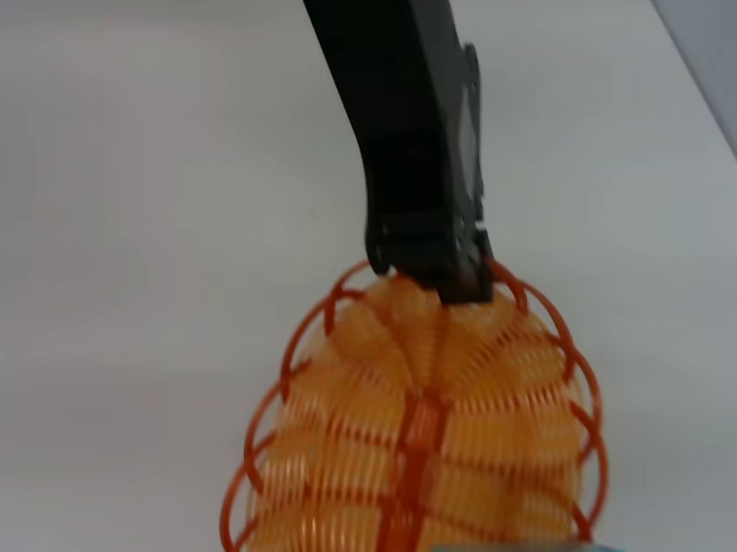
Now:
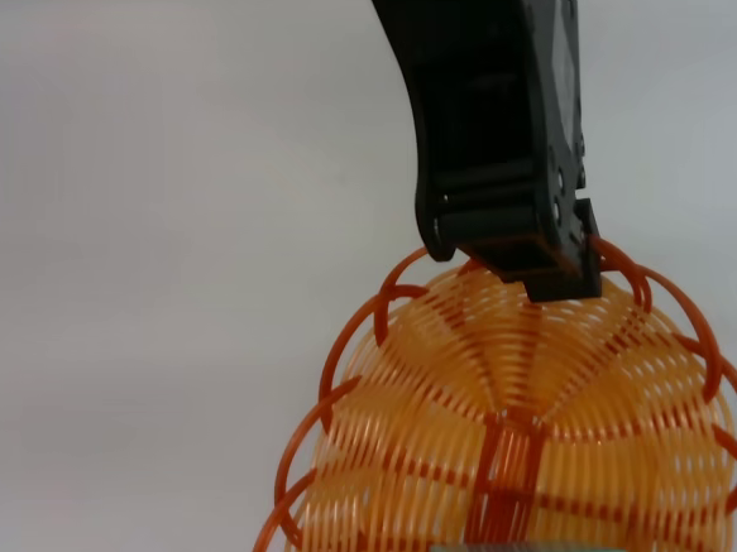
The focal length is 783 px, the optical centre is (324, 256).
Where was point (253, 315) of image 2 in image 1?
[218, 312]
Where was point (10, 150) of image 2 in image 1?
[4, 155]
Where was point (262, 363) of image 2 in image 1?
[224, 355]
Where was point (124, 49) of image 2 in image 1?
[112, 71]
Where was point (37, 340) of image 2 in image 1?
[23, 326]
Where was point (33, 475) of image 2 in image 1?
[15, 444]
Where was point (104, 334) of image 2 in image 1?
[84, 323]
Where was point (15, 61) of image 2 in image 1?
[12, 74]
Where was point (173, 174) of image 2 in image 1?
[152, 185]
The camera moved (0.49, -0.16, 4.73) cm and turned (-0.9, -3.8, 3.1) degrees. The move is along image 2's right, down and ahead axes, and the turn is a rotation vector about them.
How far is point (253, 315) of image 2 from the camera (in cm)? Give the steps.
In image 1: (218, 312)
Lens distortion: small
Corrected for the turn = (218, 312) rotated by (0.9, 3.8, -3.1) degrees = (273, 304)
Shift in x = 273 − 253 = 20 px
Pixels from centre = 273 − 324 = -51 px
Depth = (focal length × move right − pixels from centre × move ahead) / shift = (783 × 0.49 − (-51) × 4.73) / 20 = (383.67 − (-241.23)) / 20 = 624.9 / 20 = 31.2 cm
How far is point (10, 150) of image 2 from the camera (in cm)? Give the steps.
In image 1: (4, 155)
Lens distortion: small
Corrected for the turn = (4, 155) rotated by (0.9, 3.8, -3.1) degrees = (57, 161)
Shift in x = 57 − 10 = 47 px
Pixels from centre = 57 − 324 = -267 px
Depth = (focal length × move right − pixels from centre × move ahead) / shift = (783 × 0.49 − (-267) × 4.73) / 47 = (383.67 − (-1262.91)) / 47 = 1646.58 / 47 = 35.0 cm
